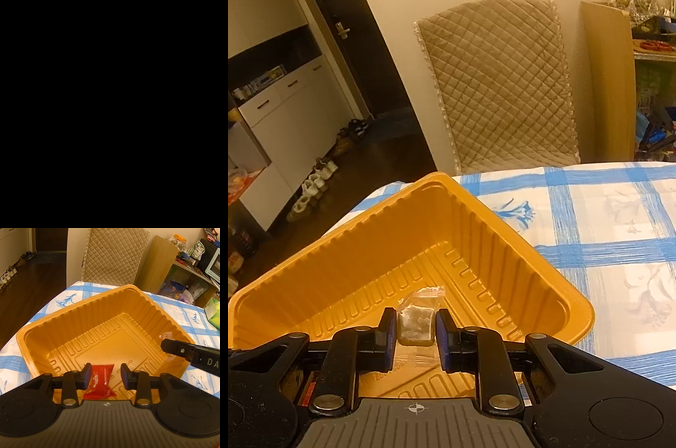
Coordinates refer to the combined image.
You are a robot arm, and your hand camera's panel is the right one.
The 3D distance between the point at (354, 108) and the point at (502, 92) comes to 2351 millimetres.
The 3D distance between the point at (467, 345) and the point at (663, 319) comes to 203 millimetres.
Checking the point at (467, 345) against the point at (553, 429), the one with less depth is the point at (553, 429).
